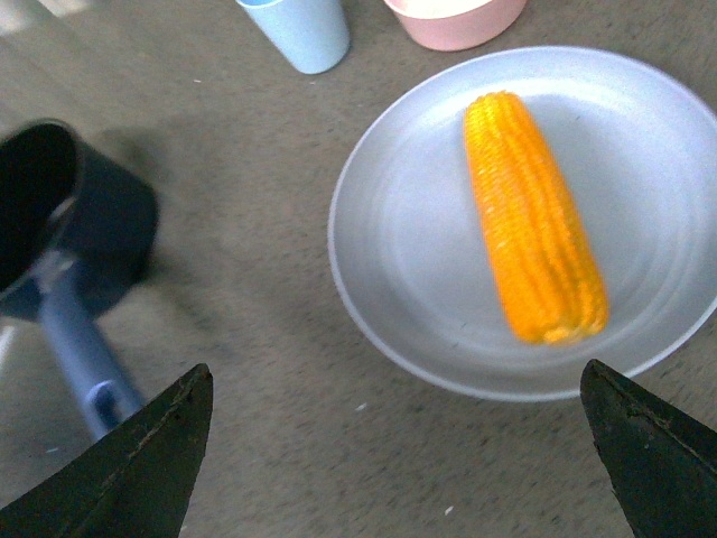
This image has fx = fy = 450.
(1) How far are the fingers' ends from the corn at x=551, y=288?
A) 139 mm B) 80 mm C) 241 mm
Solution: A
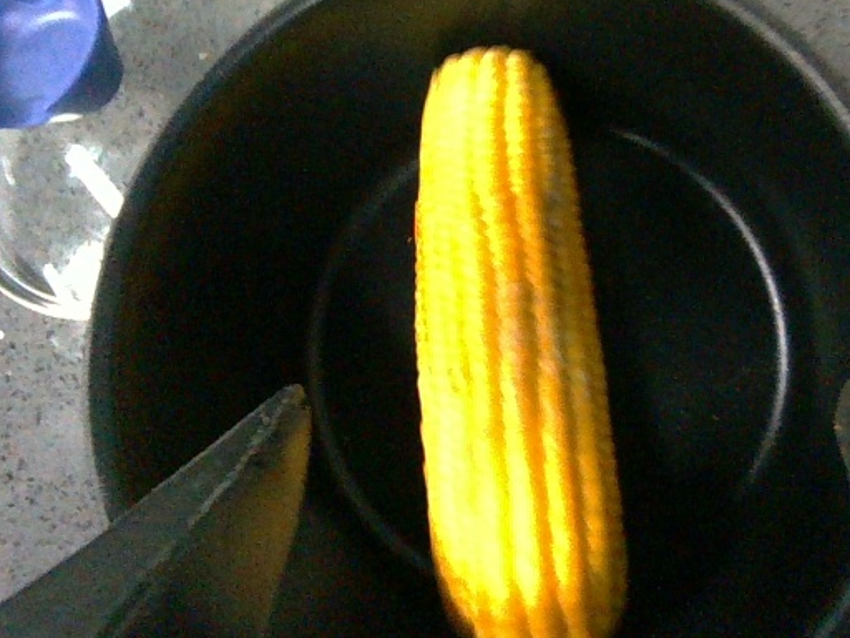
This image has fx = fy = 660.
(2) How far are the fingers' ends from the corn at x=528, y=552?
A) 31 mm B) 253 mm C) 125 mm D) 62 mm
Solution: D
